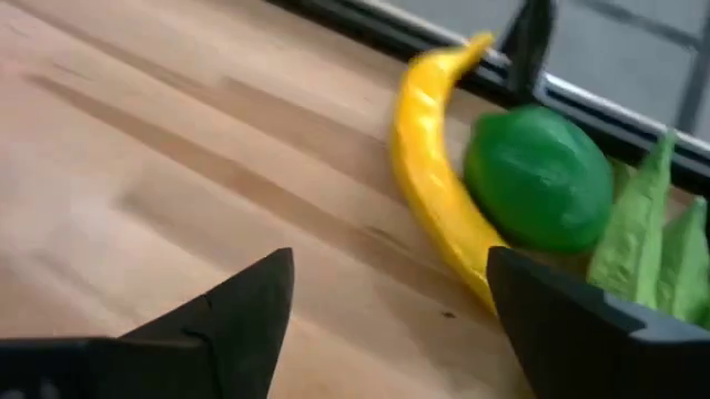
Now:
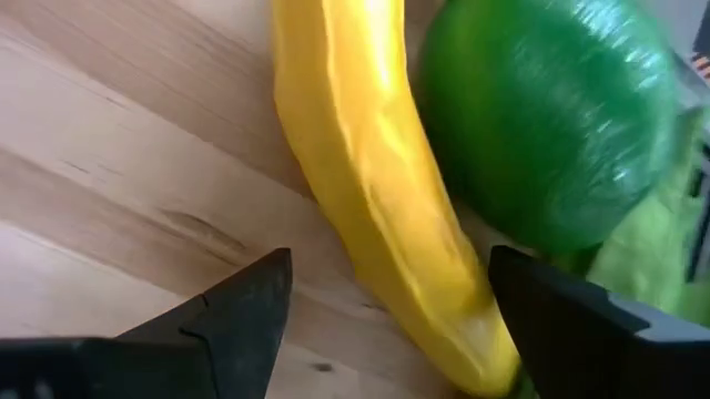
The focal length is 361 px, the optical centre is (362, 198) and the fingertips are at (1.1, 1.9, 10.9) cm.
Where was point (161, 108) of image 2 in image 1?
[351, 173]
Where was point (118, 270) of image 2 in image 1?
[347, 255]
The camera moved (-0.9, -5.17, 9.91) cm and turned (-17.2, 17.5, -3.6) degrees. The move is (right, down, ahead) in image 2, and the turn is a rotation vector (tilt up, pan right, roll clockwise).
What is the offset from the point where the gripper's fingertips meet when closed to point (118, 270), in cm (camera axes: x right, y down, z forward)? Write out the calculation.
In image 1: (347, 255)
Lens distortion: small
Corrected for the turn = (347, 255) rotated by (17.2, -17.5, 3.6) degrees = (230, 140)
Parallax in y = 140 - 270 = -130 px
Pixels from centre = 140 - 198 = -58 px
Depth = (focal length * move down - pixels from centre * move ahead) / parallax = (361 * (-5.17) - (-58) * 9.91) / (-130) = (-1866.37 - (-574.78)) / (-130) = -1291.59 / (-130) = 9.9 cm
Right of the camera = (x - centre x) * depth / focal length = (118 - 362) * 9.9 / 361 = -6.7 cm
Down from the camera = (y - centre y) * depth / focal length = (270 - 198) * 9.9 / 361 = 2.0 cm
From the fingertips = (right, down, depth) - fingertips = (-6.7, 2.0, 9.9) - (1.1, 1.9, 10.9) = (-7.8, 0.1, -1.0) cm
If I closed now, would that point be between the fingertips? no
